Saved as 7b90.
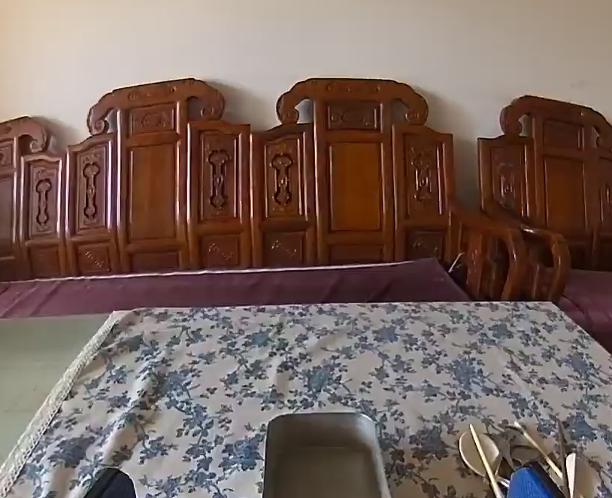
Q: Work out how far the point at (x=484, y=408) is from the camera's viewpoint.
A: Looks like 0.591 meters.
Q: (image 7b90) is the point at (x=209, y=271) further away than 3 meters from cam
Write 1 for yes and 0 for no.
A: 0
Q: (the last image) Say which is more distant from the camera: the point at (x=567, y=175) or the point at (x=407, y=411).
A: It's the point at (x=567, y=175).
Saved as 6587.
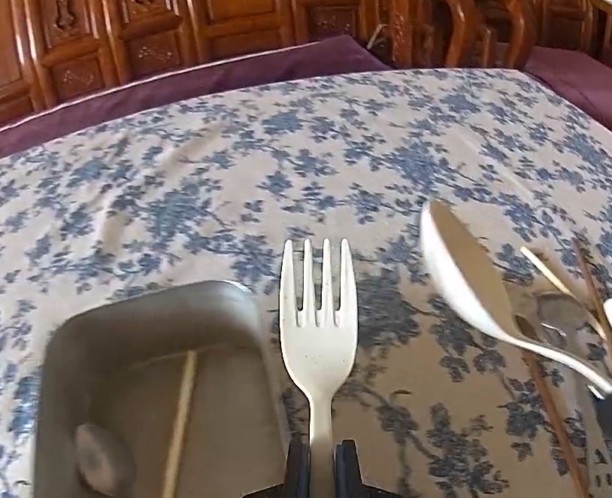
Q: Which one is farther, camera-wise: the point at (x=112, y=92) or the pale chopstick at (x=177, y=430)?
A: That's the point at (x=112, y=92).
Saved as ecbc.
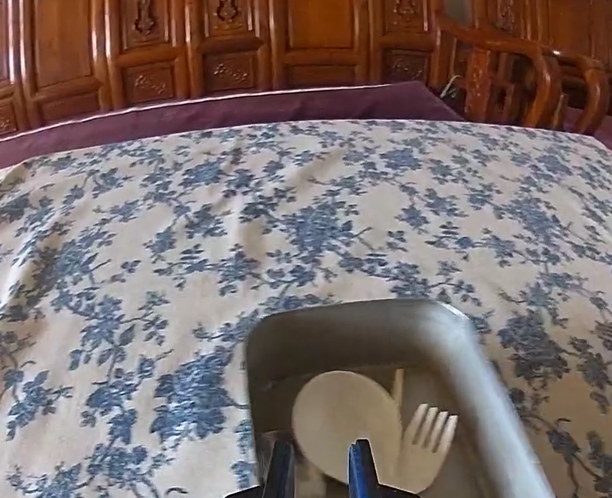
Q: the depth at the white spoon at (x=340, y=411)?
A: Somewhere near 0.220 meters.
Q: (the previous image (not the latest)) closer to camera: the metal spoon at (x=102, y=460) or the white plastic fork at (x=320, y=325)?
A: The white plastic fork is closest.
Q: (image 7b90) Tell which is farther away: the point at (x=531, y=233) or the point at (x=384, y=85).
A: The point at (x=384, y=85) sits farther back.
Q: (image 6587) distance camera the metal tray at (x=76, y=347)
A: Its depth is about 0.240 meters.
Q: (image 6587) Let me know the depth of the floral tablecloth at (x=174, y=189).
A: The depth is 0.434 meters.
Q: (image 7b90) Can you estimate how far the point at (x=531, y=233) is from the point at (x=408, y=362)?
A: Straight line: 0.656 meters.
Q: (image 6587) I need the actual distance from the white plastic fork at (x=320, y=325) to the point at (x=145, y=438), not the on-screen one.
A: They're about 0.150 meters apart.
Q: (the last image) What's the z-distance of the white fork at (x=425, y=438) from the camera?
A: I'd say 0.224 meters.
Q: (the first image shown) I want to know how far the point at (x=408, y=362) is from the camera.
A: Maybe 0.722 meters.
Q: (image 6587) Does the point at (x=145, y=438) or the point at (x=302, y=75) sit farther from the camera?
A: The point at (x=302, y=75) is the more distant one.
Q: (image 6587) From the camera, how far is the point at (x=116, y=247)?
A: Maybe 0.373 meters.
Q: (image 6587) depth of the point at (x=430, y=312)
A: Estimated at 0.294 meters.
